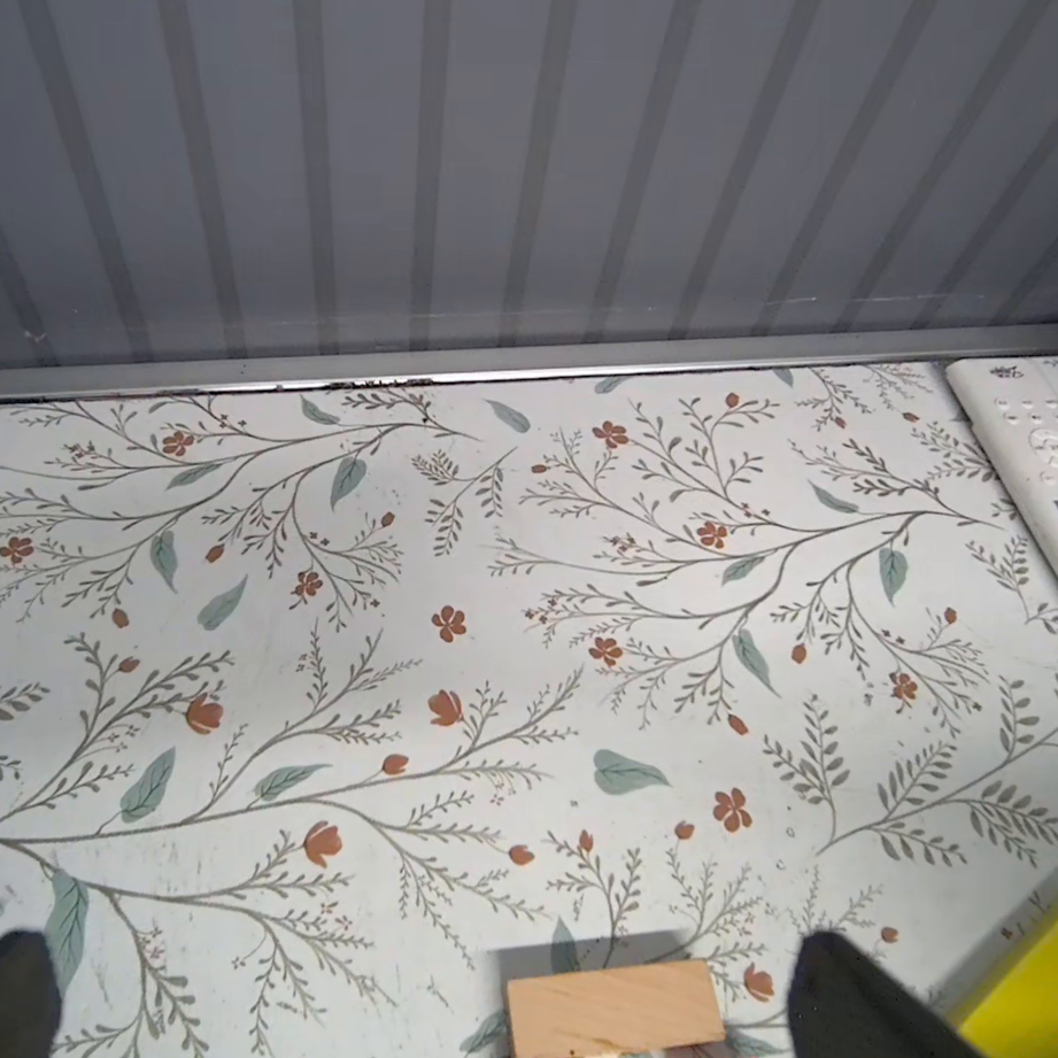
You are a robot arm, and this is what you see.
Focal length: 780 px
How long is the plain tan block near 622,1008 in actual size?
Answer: About 7.4 cm, I think.
